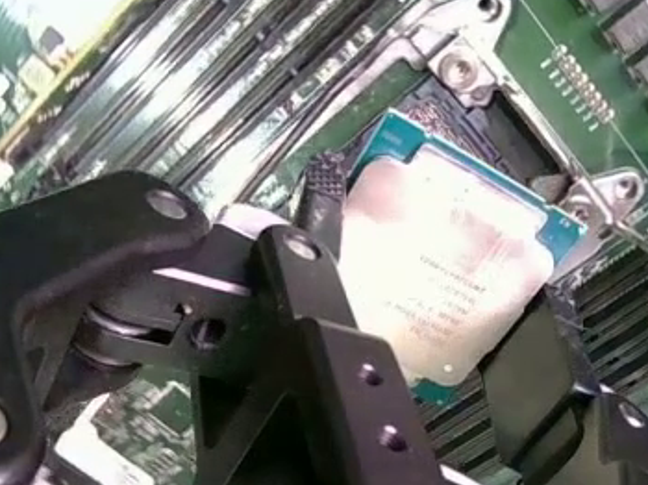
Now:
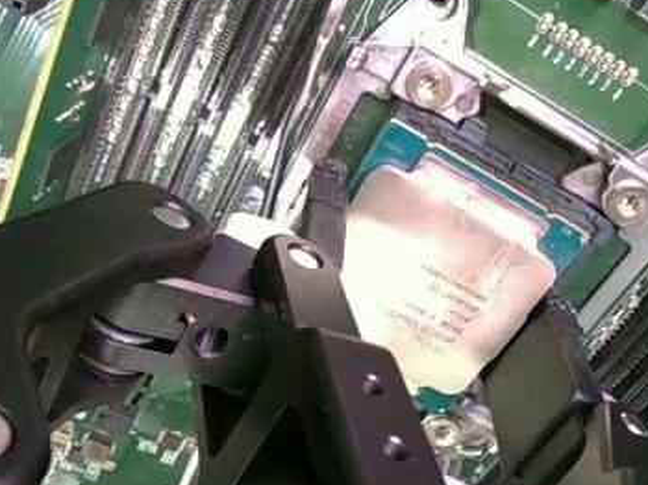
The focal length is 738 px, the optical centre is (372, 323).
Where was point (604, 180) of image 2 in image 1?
[564, 191]
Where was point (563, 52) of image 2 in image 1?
[565, 80]
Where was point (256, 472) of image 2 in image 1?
on the gripper
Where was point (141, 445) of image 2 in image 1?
hidden
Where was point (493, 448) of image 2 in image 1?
hidden
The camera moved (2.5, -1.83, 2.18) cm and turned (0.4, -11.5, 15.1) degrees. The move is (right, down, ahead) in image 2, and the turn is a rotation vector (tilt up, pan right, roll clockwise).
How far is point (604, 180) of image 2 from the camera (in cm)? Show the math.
Match in image 1: (564, 191)
Lens distortion: small
Corrected for the turn = (564, 191) rotated by (-0.4, 11.5, -15.1) degrees = (686, 118)
Parallax in x = 686 - 604 = 82 px
Pixels from centre = 686 - 372 = 314 px
Depth = (focal length × move right - pixels from centre × move ahead) / parallax = (738 × 2.5 - 314 × 2.18) / 82 = (1845 - 684.52) / 82 = 1160.48 / 82 = 14.2 cm
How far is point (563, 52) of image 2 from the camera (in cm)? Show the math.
Match in image 1: (565, 80)
Lens distortion: small
Corrected for the turn = (565, 80) rotated by (-0.4, 11.5, -15.1) degrees = (655, 5)
Parallax in x = 655 - 563 = 92 px
Pixels from centre = 655 - 372 = 283 px
Depth = (focal length × move right - pixels from centre × move ahead) / parallax = (738 × 2.5 - 283 × 2.18) / 92 = (1845 - 616.94) / 92 = 1228.06 / 92 = 13.3 cm
